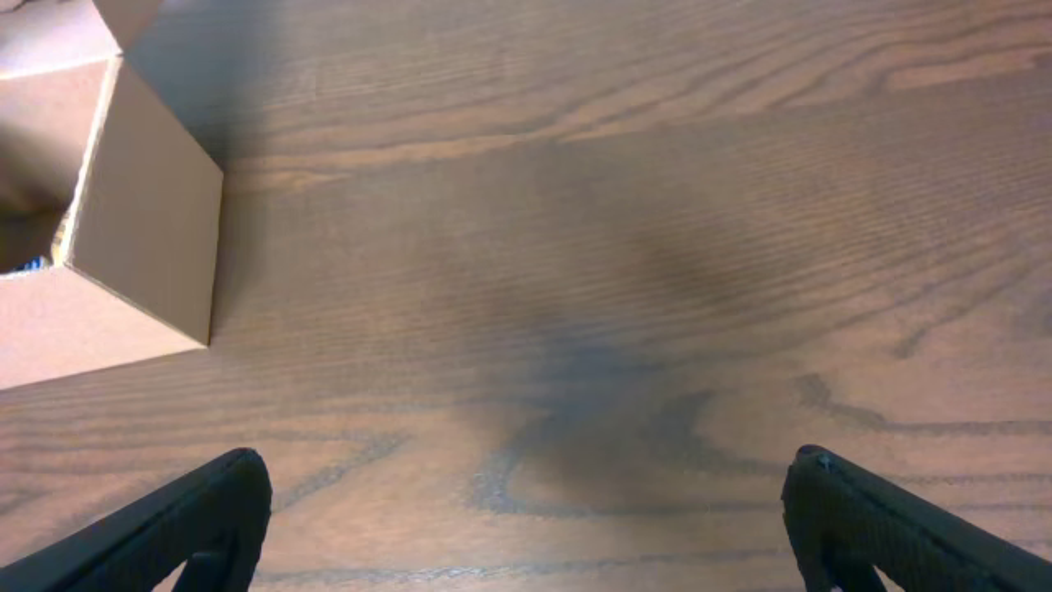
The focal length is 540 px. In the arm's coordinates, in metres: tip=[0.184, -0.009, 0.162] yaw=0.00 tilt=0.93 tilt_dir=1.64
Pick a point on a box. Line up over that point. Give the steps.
Box: pixel (110, 180)
Going straight down, the gripper lands at: (555, 546)
Error right in the picture ≈ -0.208 m
Error up in the picture ≈ 0.153 m
Picture right, in the arm's axes = (cos(yaw), sin(yaw)) = (cos(0.00), sin(0.00)) = (1.000, 0.000)
Picture up, in the arm's axes = (-sin(yaw), cos(yaw)) = (0.000, 1.000)
Move = error right * picture right + error up * picture up = -0.208 * (1.000, 0.000) + 0.153 * (0.000, 1.000) = (-0.208, 0.153) m
New position = tip + move = (0.184, -0.009) + (-0.208, 0.153) = (-0.024, 0.144) m
Length of the move = sqrt((-0.208)^2 + 0.153^2) = 0.258 m
Lined up already (within 0.02 m)? 0.258 >= 0.02, so no
